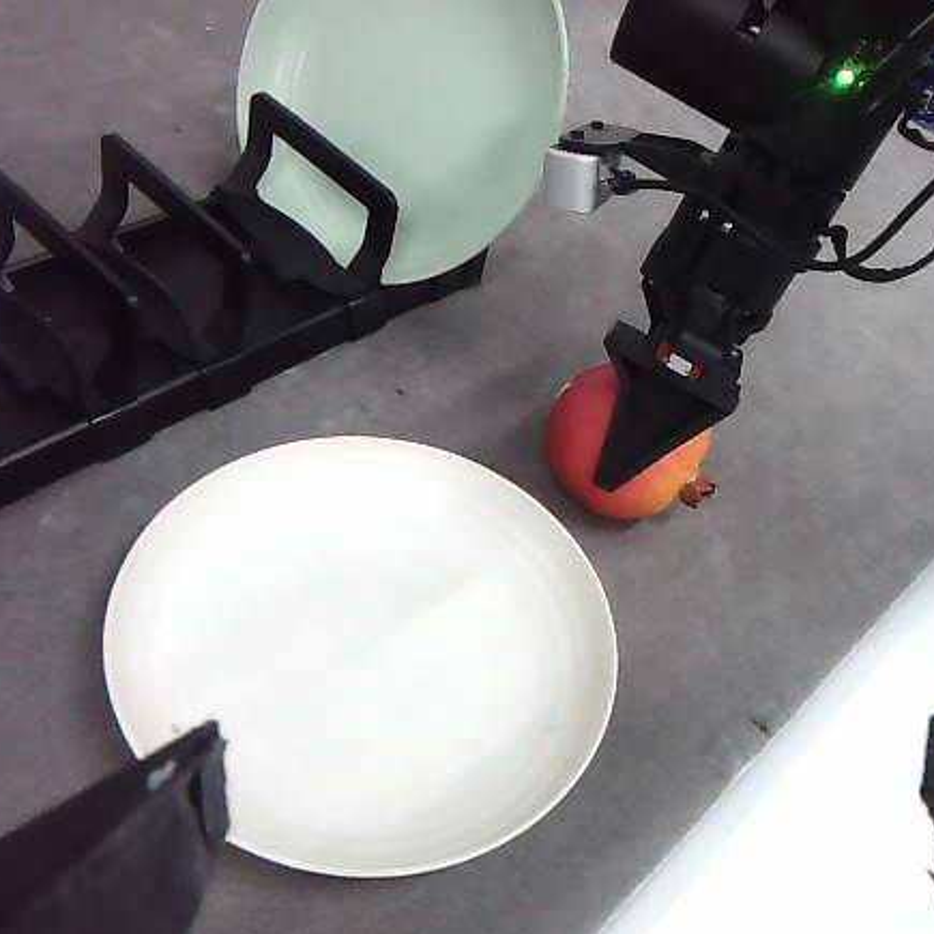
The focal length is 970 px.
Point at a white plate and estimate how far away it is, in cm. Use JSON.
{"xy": [389, 628], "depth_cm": 42.4}
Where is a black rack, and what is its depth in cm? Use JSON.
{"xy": [123, 290], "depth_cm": 40.3}
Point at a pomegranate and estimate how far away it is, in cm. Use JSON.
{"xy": [580, 417], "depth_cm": 46.8}
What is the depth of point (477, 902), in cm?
36.8
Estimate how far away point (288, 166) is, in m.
0.546
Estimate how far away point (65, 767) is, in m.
0.357
